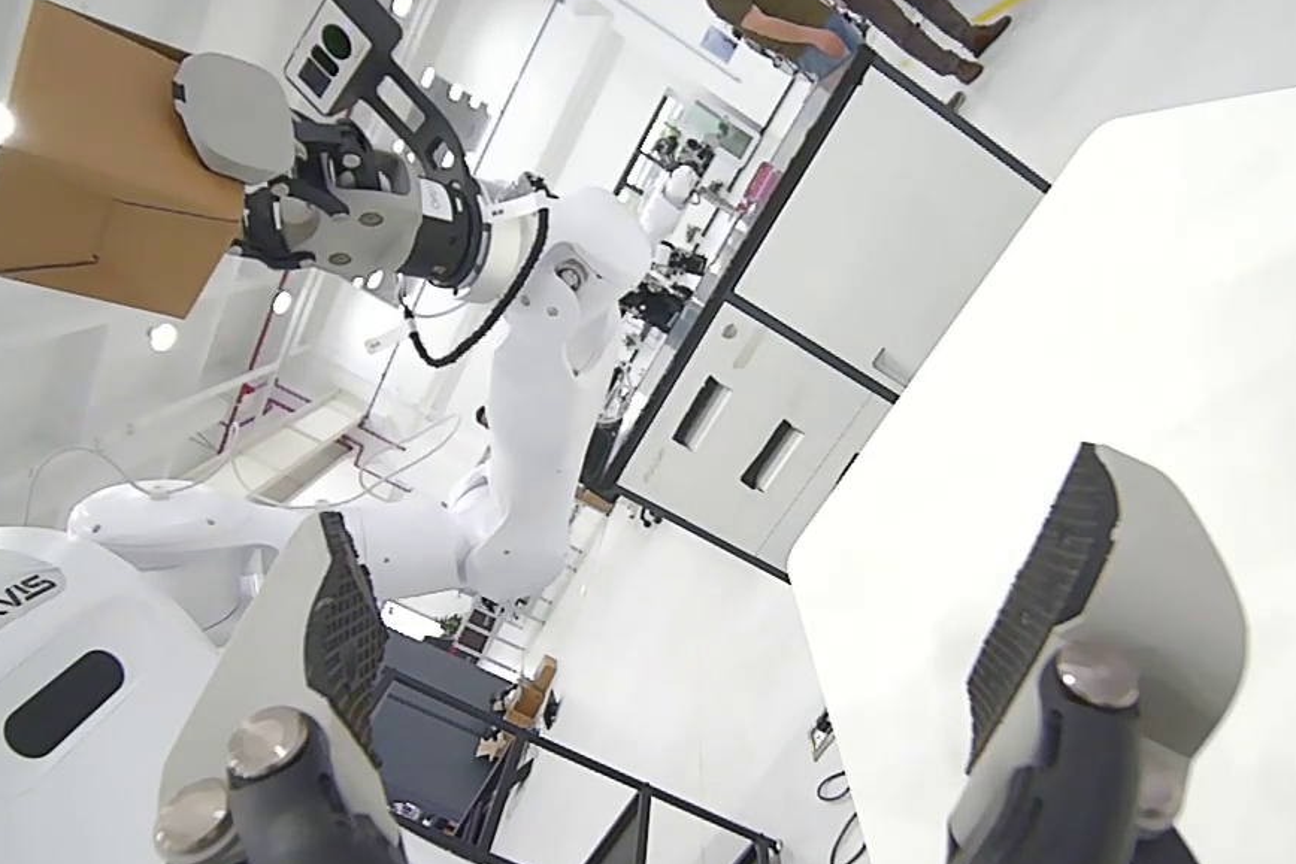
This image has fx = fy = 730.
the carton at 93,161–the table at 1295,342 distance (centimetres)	57.7
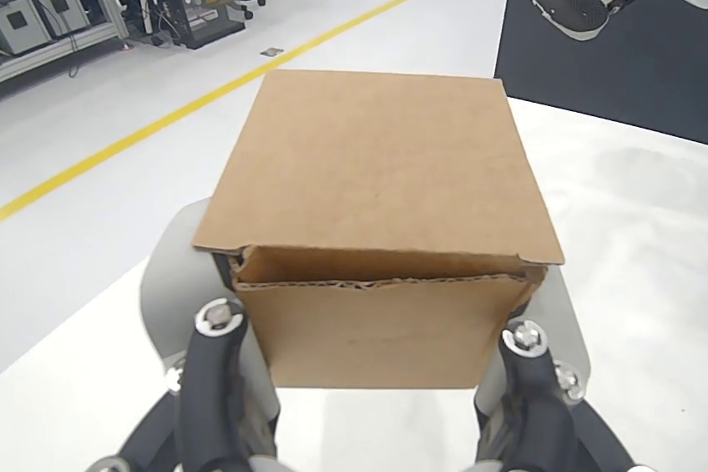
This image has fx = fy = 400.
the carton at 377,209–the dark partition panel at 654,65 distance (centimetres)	115.7
